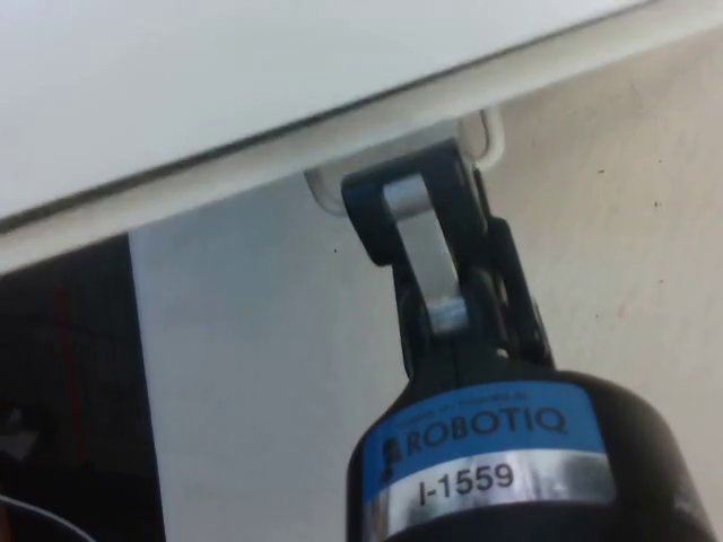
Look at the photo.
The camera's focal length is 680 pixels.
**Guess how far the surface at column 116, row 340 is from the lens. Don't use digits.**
One hundred fifty-six centimetres

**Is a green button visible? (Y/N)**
N

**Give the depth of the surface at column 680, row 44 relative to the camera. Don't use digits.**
Forty-seven centimetres

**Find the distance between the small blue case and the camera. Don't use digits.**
Not in this picture

